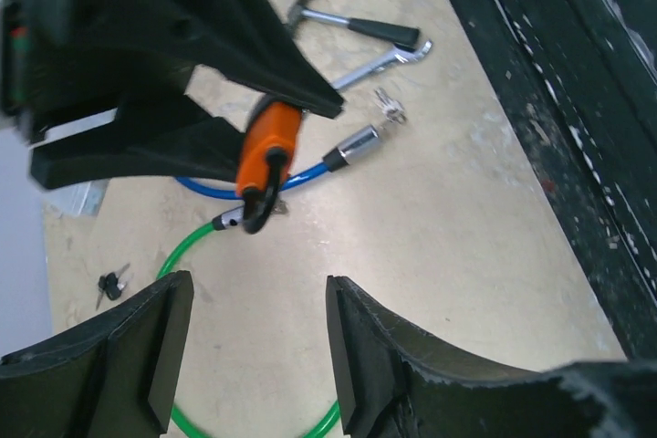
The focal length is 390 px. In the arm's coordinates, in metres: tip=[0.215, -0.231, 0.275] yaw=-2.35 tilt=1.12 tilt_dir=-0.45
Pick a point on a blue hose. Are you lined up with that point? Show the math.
Blue hose: at (317, 171)
Spot straight below the gripper: (422, 291)
Offset right in the picture ≈ -0.095 m
Offset up in the picture ≈ 0.126 m
Picture right, in the arm's axes = (cos(yaw), sin(yaw)) = (cos(-2.35), sin(-2.35)) = (-0.703, -0.711)
Picture up, in the arm's axes = (-sin(yaw), cos(yaw)) = (0.711, -0.703)
Move = offset right × picture right + offset up × picture up = -0.095 × (-0.703, -0.711) + 0.126 × (0.711, -0.703) = (0.156, -0.021) m
Goal = tip + move = (0.215, -0.231) + (0.156, -0.021) = (0.371, -0.252) m
Distance to move = √(0.156² + (-0.021)²) = 0.157 m
Lined up (within 0.02 m)? 0.157 ≥ 0.02, so no
